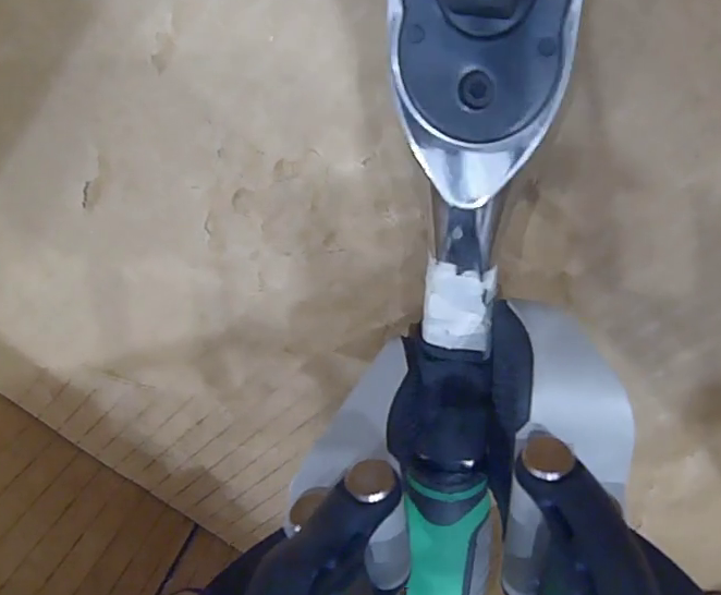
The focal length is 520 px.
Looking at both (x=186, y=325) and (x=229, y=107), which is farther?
(x=186, y=325)

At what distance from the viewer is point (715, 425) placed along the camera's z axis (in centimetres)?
12.6

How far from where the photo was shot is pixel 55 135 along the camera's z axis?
12.8cm

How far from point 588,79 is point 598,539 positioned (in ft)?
0.273

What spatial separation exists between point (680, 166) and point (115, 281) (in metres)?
0.134

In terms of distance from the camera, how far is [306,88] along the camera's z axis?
0.111 meters

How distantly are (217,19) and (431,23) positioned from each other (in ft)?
0.166

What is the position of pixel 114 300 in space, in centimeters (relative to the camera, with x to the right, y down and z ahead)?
(-6.0, 0.2, 14.6)

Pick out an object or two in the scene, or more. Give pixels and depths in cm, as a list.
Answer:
- green-and-black grip (441,578): 11.5 cm

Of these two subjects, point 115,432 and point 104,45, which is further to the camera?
point 115,432

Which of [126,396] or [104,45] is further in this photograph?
[126,396]

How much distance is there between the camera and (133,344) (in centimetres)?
15.1

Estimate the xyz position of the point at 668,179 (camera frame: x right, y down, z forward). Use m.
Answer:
(0.064, -0.024, 0.102)

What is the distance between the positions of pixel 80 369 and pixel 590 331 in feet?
0.445

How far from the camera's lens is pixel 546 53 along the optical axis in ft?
0.245

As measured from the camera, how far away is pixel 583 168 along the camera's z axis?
10.5cm

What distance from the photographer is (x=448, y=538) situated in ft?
0.371

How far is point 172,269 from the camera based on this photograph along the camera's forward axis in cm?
13.8
